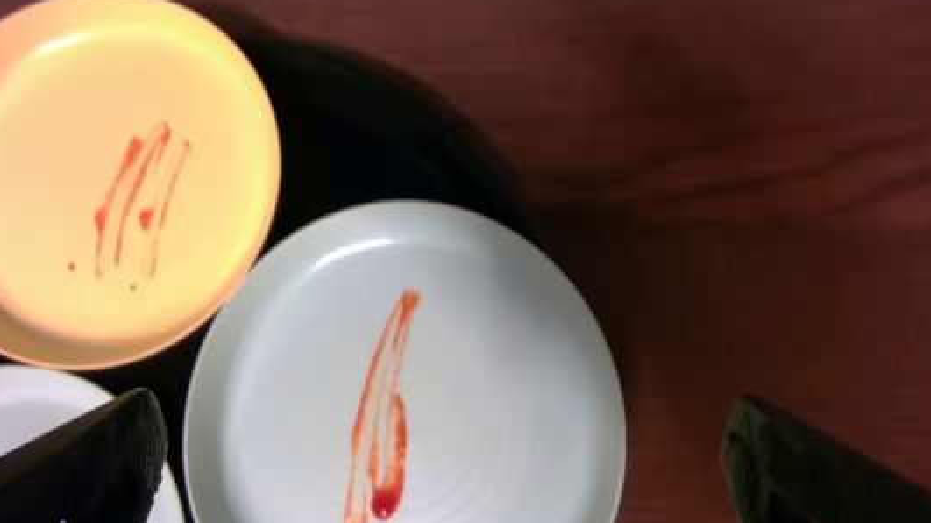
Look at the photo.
<question>What distance along the pointing axis separates the jaws from the yellow plate at 93,167? Round it.</question>
<answer>21 cm</answer>
<question>Relative to my fingertips, how far to the side is the yellow plate at 93,167? Round it.</question>
<answer>Left 18 cm</answer>
